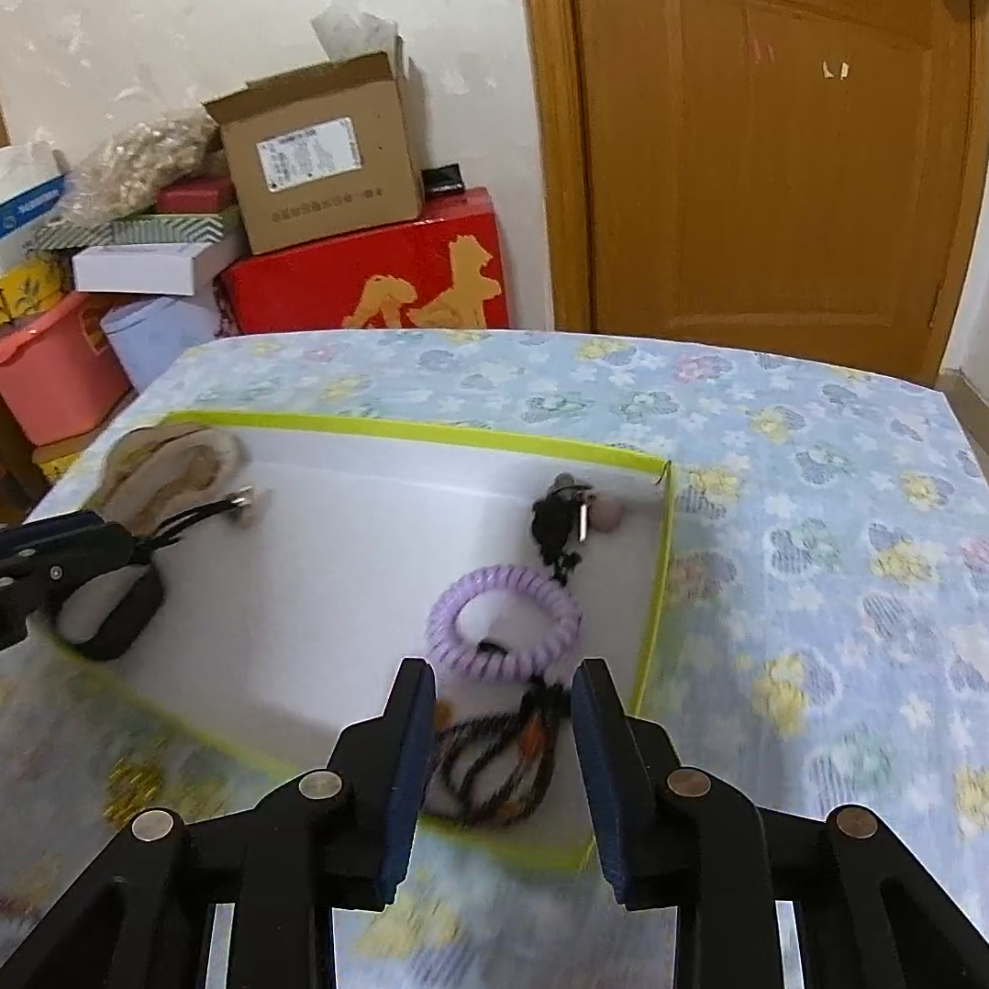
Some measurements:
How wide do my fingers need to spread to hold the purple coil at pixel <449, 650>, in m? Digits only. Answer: 0.055
